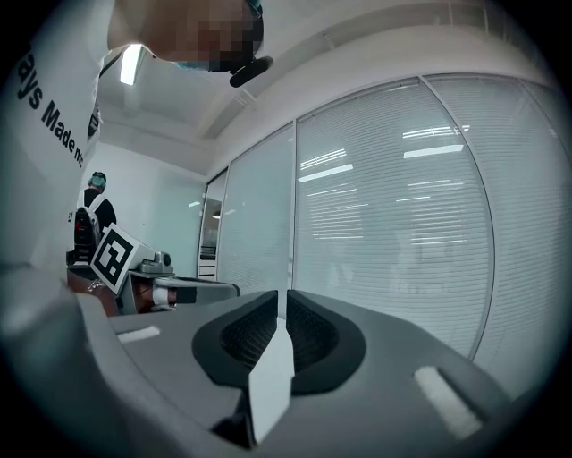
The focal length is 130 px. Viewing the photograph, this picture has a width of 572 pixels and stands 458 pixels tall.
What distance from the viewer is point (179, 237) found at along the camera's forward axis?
2093 mm

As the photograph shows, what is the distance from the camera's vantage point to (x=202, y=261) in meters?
2.34

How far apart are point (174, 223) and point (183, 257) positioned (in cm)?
64.5

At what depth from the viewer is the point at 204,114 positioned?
1932mm

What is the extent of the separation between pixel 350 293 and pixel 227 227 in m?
1.46

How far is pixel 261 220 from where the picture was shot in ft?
3.87

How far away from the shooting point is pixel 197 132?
229.0cm

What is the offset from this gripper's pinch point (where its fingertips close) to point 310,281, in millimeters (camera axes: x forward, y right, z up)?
(705, 162, -294)

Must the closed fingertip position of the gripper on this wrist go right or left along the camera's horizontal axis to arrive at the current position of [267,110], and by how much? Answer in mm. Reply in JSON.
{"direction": "left", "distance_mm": 246}

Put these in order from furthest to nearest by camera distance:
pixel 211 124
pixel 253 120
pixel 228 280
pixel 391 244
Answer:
pixel 211 124 > pixel 253 120 > pixel 228 280 > pixel 391 244

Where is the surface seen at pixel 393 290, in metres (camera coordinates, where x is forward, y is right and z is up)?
(0.532, 0.537, -0.319)

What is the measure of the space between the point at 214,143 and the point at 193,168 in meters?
0.87

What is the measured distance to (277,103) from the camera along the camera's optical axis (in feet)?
4.60

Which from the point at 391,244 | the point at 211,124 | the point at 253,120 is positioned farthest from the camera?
the point at 211,124

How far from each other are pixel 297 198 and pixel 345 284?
0.66m

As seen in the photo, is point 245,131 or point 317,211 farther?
point 245,131

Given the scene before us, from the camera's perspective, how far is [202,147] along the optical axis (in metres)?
2.47

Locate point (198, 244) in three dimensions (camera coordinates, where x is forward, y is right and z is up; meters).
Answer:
(2.343, -1.690, -0.352)

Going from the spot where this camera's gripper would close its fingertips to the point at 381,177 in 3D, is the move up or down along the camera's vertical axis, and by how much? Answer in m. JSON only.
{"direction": "up", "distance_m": 0.333}

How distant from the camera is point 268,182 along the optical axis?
1.21m

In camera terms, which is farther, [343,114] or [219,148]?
[219,148]

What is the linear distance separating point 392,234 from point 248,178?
1.44 m

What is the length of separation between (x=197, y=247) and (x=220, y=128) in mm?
2603

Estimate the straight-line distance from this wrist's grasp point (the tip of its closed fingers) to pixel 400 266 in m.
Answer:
0.73

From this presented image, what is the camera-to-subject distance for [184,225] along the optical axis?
2.18m

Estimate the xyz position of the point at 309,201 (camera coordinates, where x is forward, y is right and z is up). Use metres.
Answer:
(0.924, 0.164, 0.173)

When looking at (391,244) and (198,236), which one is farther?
(198,236)
